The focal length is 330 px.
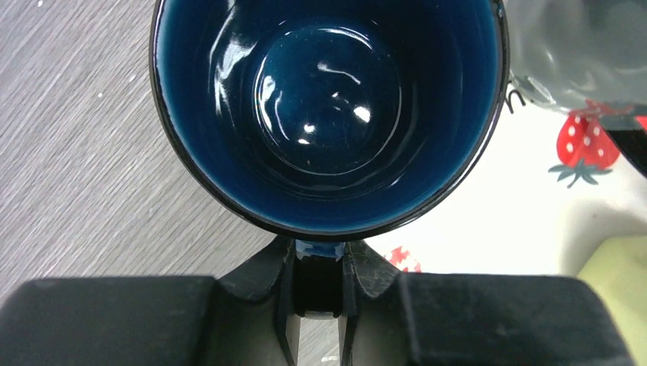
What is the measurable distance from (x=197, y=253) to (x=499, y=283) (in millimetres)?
187

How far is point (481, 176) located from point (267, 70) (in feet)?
0.394

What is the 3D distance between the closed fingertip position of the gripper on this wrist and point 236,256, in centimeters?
6.9

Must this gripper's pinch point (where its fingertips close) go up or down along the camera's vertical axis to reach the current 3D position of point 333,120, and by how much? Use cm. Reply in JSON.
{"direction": "up", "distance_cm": 4.6}

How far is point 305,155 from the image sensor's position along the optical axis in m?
0.141

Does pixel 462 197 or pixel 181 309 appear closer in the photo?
pixel 181 309

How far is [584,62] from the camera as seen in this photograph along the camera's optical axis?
0.114 meters

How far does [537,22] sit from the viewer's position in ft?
0.431

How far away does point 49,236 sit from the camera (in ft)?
0.655

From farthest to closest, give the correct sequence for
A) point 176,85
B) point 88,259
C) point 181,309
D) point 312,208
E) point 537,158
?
point 88,259
point 537,158
point 312,208
point 176,85
point 181,309

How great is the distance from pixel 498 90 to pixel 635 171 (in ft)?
0.465

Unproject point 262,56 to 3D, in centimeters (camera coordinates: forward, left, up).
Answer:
(12.9, 2.4, 5.1)

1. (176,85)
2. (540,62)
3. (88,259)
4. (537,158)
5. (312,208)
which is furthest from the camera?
(88,259)

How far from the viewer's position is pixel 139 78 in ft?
0.596

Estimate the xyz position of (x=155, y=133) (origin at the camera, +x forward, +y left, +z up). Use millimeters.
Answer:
(185, 95, 30)

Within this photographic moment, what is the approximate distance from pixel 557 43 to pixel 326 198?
0.104m

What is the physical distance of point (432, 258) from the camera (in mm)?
180

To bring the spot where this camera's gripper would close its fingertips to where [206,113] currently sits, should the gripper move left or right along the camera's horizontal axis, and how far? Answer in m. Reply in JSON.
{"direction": "left", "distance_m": 0.034}

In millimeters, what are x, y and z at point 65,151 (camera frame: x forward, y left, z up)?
(191, 151, 20)

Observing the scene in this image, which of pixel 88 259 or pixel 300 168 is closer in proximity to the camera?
pixel 300 168

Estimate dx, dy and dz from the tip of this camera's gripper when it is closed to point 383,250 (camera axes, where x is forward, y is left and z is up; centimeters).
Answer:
(3.1, -3.5, -1.8)

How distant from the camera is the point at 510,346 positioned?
2.9 cm

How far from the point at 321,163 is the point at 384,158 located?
27mm

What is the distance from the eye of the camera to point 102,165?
19.1cm

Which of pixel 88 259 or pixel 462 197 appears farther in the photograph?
pixel 88 259

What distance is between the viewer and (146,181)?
19.0 centimetres

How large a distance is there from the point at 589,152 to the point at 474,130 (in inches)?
4.90
